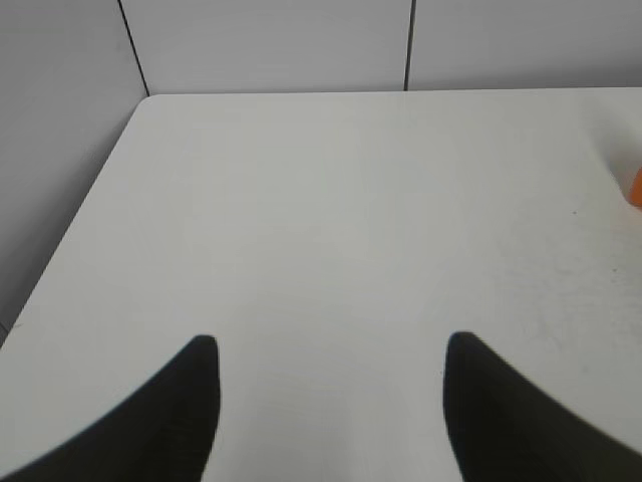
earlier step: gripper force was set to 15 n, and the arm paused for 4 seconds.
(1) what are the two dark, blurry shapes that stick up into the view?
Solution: they look like the gripper's own fingers.
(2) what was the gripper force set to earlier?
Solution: the gripper force was set to 15 n.
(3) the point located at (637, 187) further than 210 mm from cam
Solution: yes
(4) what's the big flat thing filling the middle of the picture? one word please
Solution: table
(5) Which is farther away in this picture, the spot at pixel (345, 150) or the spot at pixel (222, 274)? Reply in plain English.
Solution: The spot at pixel (345, 150) is farther.
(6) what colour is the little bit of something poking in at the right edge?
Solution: it's orange.
